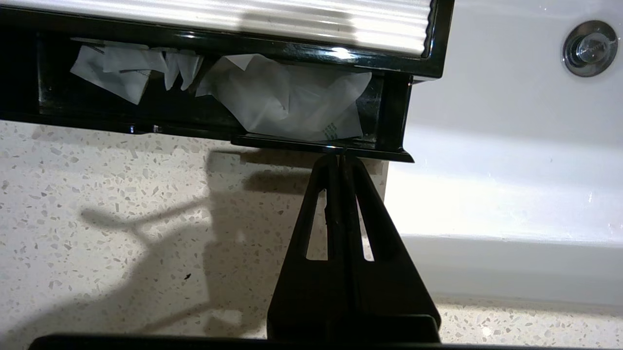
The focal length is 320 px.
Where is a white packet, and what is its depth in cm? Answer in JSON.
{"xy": [124, 83], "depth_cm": 17.8}
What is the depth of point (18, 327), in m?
0.219
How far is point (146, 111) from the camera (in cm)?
18.2
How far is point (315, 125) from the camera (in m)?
0.158
